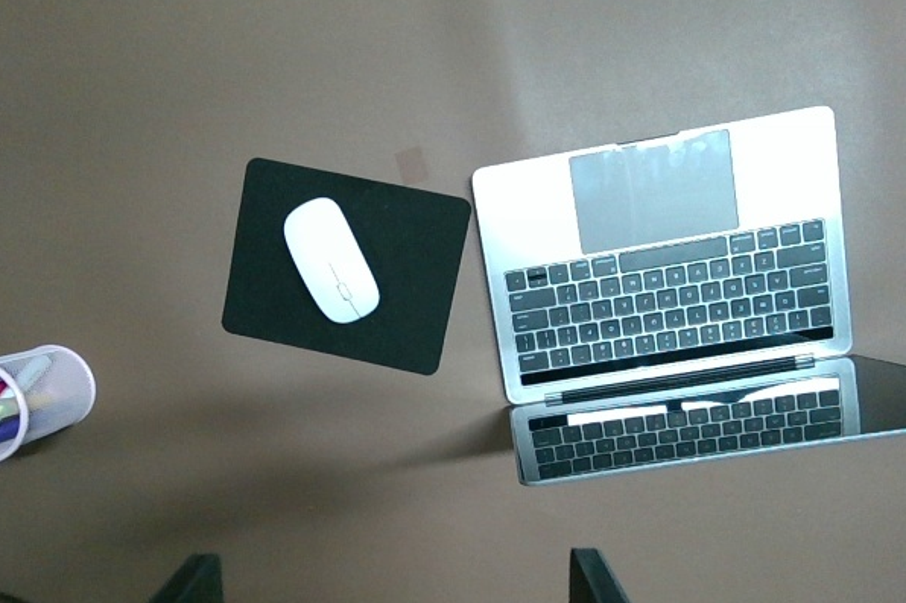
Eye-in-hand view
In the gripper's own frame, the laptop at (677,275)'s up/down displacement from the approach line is 89 mm up.
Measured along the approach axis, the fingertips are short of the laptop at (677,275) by 353 mm.
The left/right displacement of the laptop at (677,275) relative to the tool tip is 218 mm to the right.
